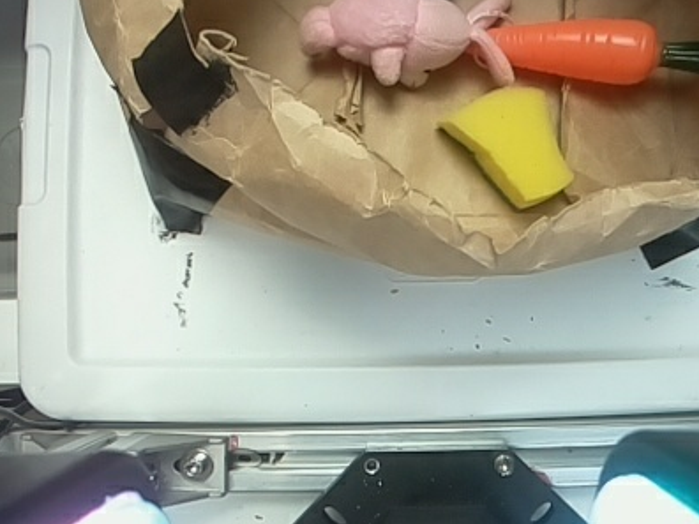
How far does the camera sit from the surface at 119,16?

Roughly 18.3 cm

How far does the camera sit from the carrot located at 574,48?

Roughly 26.5 cm

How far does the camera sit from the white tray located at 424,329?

Roughly 28.1 cm

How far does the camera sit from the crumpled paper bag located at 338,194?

Roughly 16.6 cm

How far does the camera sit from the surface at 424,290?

Roughly 28.2 cm

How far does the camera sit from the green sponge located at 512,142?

Roughly 26.4 cm

